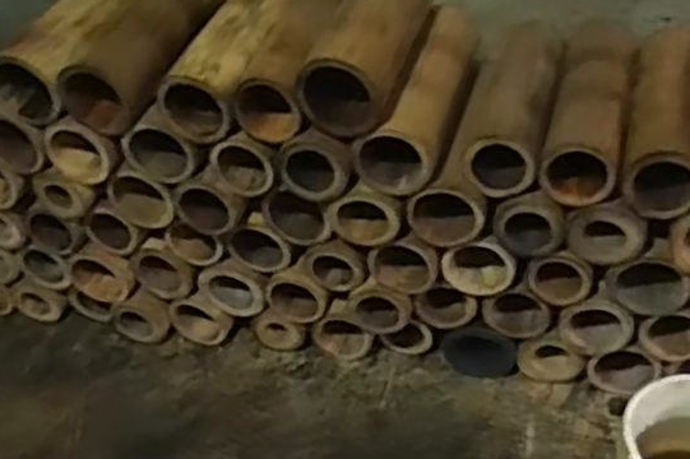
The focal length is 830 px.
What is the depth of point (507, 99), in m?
0.584
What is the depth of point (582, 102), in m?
0.574
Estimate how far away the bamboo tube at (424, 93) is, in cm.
61.3
